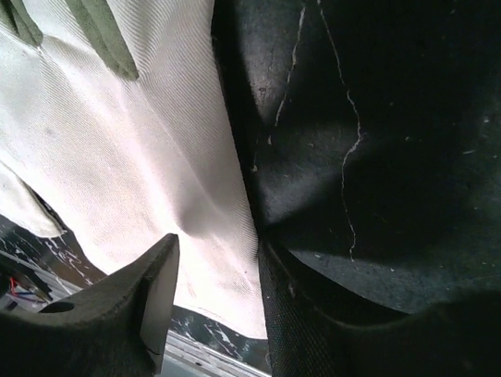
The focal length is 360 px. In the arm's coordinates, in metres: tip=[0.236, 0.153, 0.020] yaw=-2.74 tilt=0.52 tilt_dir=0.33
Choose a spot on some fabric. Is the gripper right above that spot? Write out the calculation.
Fabric: pixel (133, 161)
Where the gripper would land: (219, 240)
Error right in the image: about -0.037 m
Error up in the image: about 0.029 m
Image right, in the arm's axes = (cos(yaw), sin(yaw)) = (cos(-2.74), sin(-2.74)) = (-0.920, -0.391)
Image up, in the arm's axes = (-sin(yaw), cos(yaw)) = (0.391, -0.920)
Move = error right * image right + error up * image up = -0.037 * (-0.920, -0.391) + 0.029 * (0.391, -0.920) = (0.045, -0.012) m
Goal = tip + move = (0.236, 0.153) + (0.045, -0.012) = (0.281, 0.141) m
Distance to move = sqrt(0.045^2 + (-0.012)^2) = 0.047 m
Lined up (within 0.02 m)? 0.047 >= 0.02, so no
